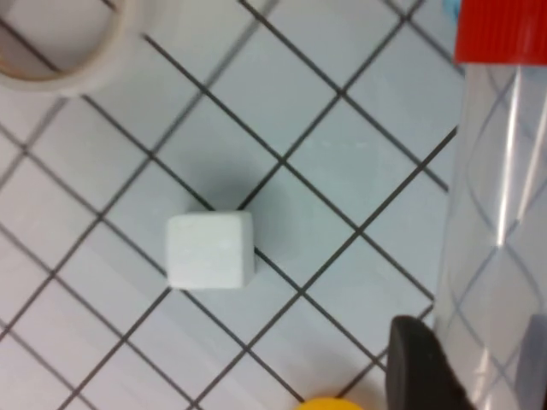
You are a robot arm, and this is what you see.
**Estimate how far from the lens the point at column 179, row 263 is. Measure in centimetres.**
25.5 cm.

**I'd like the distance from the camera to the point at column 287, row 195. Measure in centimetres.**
27.2 cm.

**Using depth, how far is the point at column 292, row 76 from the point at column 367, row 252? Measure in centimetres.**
9.9 cm.

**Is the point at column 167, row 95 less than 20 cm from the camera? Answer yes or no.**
No.

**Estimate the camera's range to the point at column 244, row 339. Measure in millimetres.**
282 mm.

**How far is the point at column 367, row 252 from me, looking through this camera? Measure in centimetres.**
27.0 cm.

